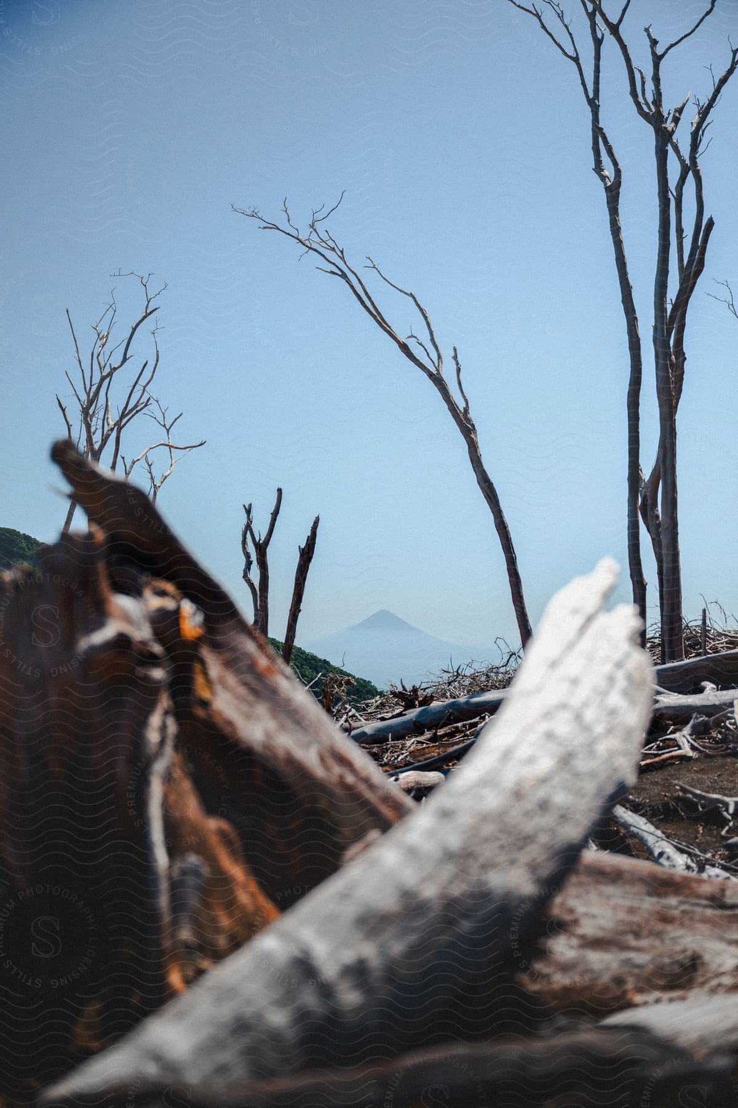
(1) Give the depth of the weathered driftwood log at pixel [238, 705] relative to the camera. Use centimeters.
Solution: It's roughly 125.6 centimeters from the lens.
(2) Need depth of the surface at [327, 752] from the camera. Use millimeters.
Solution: That's 1263 millimeters.
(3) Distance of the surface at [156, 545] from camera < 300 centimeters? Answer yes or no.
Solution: Yes.
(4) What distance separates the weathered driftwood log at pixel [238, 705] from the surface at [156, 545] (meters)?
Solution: approx 0.255 meters
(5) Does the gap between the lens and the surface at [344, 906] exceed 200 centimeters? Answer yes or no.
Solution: No.
